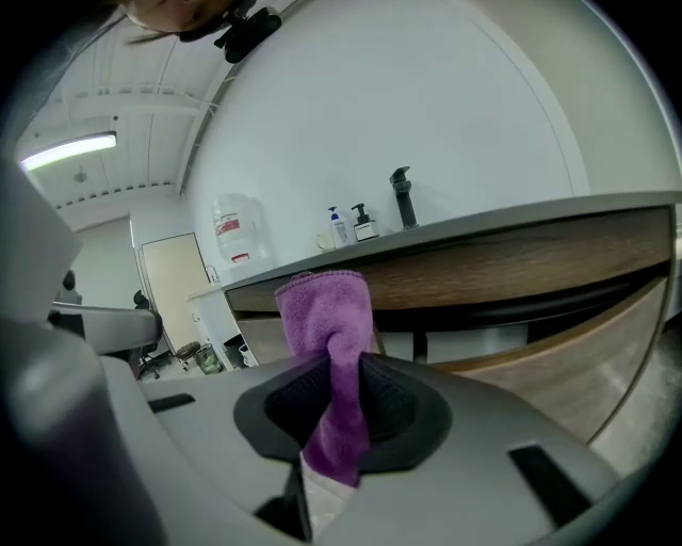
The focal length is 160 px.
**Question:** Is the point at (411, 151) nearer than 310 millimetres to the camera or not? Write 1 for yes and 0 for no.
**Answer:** 0

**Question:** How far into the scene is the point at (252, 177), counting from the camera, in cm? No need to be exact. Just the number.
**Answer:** 93

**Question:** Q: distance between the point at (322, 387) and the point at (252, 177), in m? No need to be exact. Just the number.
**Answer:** 1.28

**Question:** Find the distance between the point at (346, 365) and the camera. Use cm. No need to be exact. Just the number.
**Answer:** 9

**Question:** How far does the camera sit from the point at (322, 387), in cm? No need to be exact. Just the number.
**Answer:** 8

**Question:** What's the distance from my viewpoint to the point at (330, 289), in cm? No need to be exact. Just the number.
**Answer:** 10

